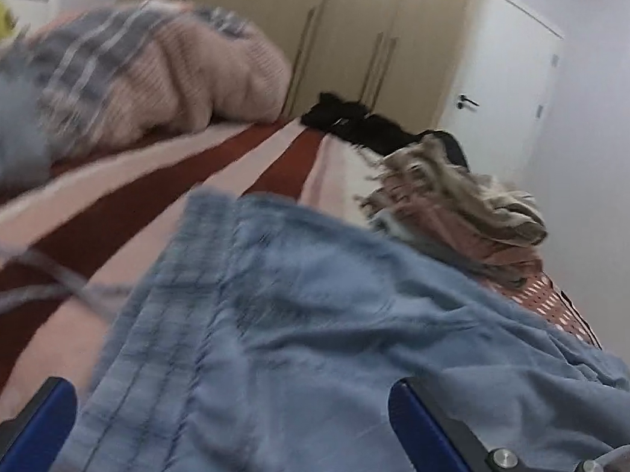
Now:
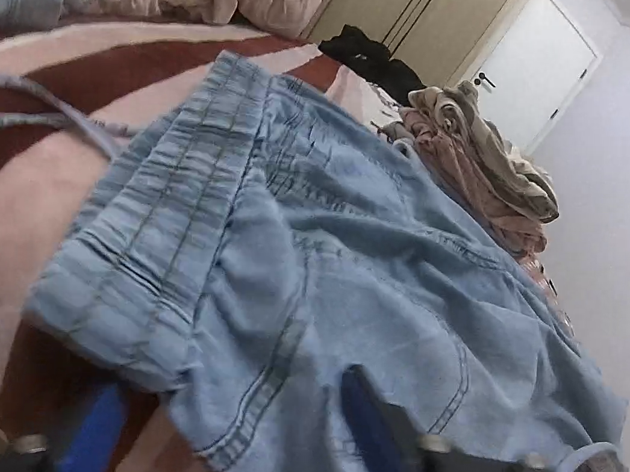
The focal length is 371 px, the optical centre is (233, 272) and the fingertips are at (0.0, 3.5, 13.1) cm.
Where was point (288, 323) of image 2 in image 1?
[246, 441]
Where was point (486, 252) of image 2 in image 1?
[457, 316]
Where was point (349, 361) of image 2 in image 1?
[317, 450]
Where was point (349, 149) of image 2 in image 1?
[321, 249]
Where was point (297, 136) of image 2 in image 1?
[269, 255]
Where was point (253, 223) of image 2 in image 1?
[219, 365]
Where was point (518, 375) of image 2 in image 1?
[498, 423]
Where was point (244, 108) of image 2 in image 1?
[211, 252]
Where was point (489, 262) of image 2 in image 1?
[462, 324]
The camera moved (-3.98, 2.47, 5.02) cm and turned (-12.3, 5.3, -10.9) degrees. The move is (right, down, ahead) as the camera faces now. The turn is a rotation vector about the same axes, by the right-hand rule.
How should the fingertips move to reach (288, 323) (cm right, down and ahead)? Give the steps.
Same point in image 1: (246, 441)
Lens distortion: large, but it mostly cancels out here
With the camera's turn undone = (246, 441) rotated by (12.3, -5.3, 10.9) degrees = (189, 349)
Disparity in x = 189 − 288 = -99 px
Pixels from centre = 189 − 233 = -44 px
Depth = (focal length × move right − pixels from centre × move ahead) / disparity = (371 × (-3.98) − (-44) × 5.02) / (-99) = (-1476.58 − (-220.88)) / (-99) = -1255.7 / (-99) = 12.7 cm
Right of the camera = (x − centre x) × depth / focal length = (288 − 233) × 12.7 / 371 = 1.9 cm
Down from the camera = (y − centre y) × depth / focal length = (323 − 272) × 12.7 / 371 = 1.7 cm
From the fingertips = (right, down, depth) − fingertips = (1.9, 1.7, 12.7) − (0.0, 3.5, 13.1) = (1.9, -1.8, -0.4) cm
Between the fingers? maybe
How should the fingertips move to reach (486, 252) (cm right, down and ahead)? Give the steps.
Same point in image 1: (457, 316)
Lens distortion: too large to triangulate
Depth by eye ≈ 24.1 cm
Right of the camera ≈ 19.8 cm
Down from the camera ≈ -1.6 cm
From the fingertips = (right, down, depth) − fingertips = (19.8, -1.6, 24.1) − (0.0, 3.5, 13.1) = (19.8, -5.1, 11.0) cm
Between the fingers? no
